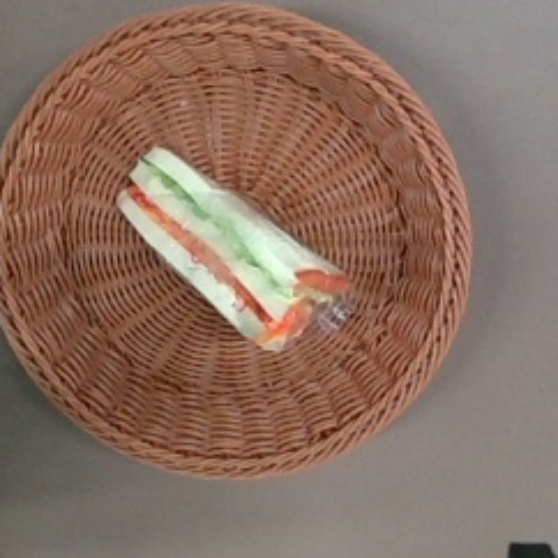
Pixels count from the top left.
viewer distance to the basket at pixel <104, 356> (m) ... 0.591
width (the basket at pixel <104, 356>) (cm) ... 29.3
